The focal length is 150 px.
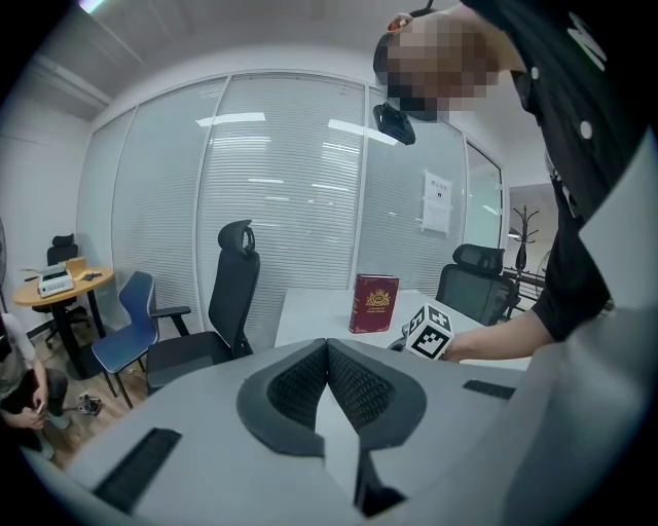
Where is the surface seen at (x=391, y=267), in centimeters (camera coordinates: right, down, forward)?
(46.8, 2.8, 108.9)

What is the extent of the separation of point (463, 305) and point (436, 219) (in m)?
0.69

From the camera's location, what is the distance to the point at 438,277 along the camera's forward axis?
1.19 metres

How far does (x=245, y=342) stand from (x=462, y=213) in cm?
193.1

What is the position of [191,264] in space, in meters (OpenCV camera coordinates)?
(-0.922, 0.005, 0.862)

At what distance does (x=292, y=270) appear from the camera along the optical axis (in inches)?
38.64

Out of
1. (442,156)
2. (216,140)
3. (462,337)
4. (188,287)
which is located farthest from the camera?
(442,156)

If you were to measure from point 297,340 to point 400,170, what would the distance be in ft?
4.03

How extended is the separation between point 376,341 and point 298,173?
98.6cm

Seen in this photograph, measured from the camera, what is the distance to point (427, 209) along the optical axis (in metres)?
1.05

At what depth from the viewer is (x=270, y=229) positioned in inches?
36.01

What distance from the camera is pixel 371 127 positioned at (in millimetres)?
872

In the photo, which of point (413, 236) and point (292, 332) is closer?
point (292, 332)

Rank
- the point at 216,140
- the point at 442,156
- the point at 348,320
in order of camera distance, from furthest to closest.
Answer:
the point at 442,156 → the point at 216,140 → the point at 348,320

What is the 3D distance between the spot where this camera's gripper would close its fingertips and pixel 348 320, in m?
0.58

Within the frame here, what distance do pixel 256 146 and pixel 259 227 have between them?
0.53 m

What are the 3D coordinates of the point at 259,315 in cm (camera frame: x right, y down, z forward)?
(-46.7, 36.1, 99.5)

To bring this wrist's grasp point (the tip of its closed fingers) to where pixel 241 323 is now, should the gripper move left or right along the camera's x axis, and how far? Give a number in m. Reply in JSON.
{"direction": "left", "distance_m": 0.388}

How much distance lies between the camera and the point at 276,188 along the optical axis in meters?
0.87

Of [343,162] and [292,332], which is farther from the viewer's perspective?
[343,162]

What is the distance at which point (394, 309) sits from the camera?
0.78 m

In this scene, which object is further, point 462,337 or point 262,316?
point 262,316

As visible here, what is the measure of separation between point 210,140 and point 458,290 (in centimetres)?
192.5

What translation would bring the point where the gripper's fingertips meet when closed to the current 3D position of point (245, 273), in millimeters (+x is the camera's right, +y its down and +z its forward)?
(-358, -11, 508)

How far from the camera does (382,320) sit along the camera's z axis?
55.6cm

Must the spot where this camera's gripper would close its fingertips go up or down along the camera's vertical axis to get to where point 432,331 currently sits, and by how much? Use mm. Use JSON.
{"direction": "down", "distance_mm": 64}

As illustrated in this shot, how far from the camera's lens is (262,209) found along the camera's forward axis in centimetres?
88.4
